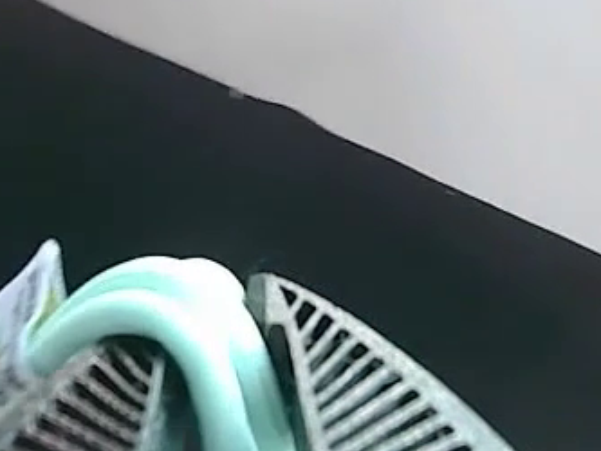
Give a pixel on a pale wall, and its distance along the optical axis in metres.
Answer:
(468,62), 0.503 metres

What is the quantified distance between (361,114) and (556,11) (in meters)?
0.156

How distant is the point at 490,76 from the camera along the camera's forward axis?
0.502 metres

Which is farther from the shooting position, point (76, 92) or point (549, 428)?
point (76, 92)

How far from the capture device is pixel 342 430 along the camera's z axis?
99 mm

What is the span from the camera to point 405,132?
1.837 feet

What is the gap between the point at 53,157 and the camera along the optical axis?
0.627 meters

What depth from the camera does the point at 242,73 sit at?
1.937 feet

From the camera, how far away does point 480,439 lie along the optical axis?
9.7 centimetres

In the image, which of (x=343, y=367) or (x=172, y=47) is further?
(x=172, y=47)

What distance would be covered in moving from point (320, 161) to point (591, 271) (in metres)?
0.211

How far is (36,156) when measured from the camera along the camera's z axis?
628 mm

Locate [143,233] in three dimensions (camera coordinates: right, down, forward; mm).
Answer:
(-111, 6, 578)

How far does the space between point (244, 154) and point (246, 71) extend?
7.6cm

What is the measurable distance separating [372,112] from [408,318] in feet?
0.462

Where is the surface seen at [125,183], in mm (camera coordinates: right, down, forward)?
(-132, -32, 612)

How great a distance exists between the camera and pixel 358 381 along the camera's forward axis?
0.106 m

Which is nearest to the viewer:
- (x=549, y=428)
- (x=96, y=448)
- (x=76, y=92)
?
(x=96, y=448)
